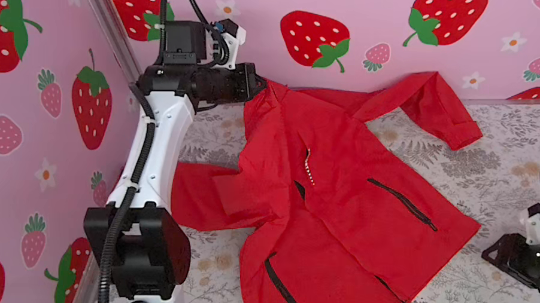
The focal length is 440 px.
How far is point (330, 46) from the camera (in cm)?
113.0
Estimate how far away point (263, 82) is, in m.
0.852
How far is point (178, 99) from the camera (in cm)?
59.9
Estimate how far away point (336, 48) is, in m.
1.125
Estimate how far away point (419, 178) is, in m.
1.045
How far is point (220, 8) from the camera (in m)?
1.049
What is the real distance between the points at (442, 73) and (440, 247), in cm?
46.2
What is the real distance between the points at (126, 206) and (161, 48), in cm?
29.2
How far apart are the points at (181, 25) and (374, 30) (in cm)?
55.4
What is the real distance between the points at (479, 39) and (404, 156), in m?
0.355
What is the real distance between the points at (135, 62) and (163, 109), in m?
0.646
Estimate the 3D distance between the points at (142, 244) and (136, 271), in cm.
5.0
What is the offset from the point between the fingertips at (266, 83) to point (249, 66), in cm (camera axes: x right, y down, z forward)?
-1.2, -1.6, -10.1
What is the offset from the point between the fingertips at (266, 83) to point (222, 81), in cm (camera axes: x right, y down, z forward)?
-5.5, 1.4, -12.2
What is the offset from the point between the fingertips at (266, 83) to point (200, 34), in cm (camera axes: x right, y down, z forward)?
-8.0, -5.4, -16.6
